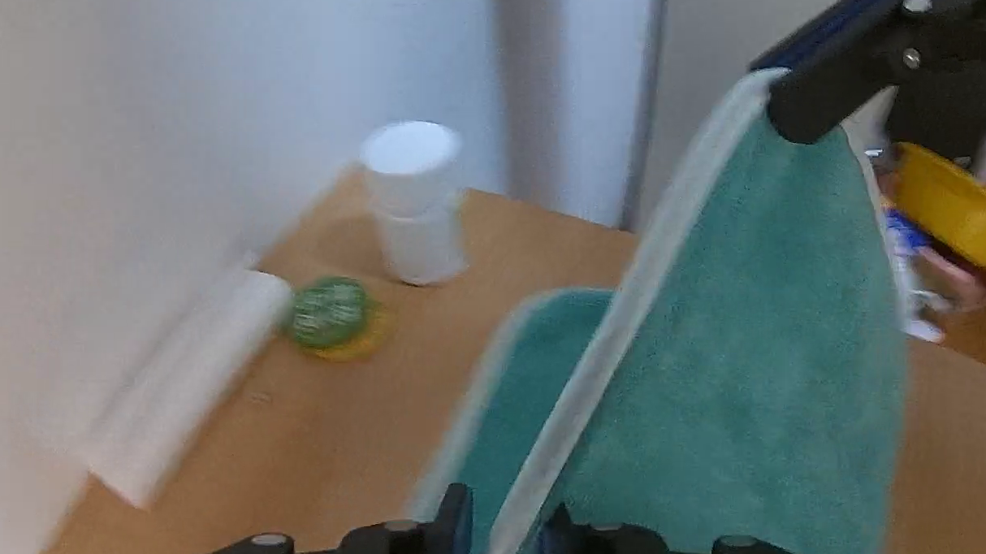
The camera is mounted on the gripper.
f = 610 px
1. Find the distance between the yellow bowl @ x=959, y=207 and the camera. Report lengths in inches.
33.3 inches
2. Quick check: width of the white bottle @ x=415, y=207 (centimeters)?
3.7 centimeters
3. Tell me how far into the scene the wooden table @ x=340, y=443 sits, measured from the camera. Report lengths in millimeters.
228 millimeters
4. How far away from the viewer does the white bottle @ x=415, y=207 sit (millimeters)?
231 millimeters
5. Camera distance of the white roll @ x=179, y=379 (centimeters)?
22.7 centimeters
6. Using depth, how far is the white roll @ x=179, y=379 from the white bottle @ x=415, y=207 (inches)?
4.8 inches
